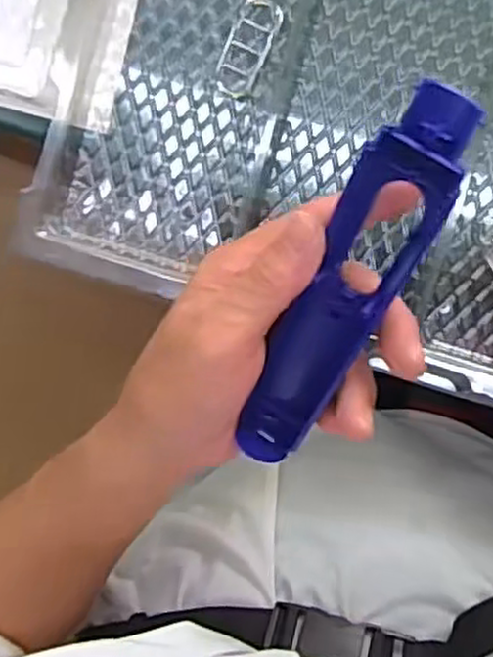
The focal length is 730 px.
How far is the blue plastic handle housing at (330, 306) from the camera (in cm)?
29.9
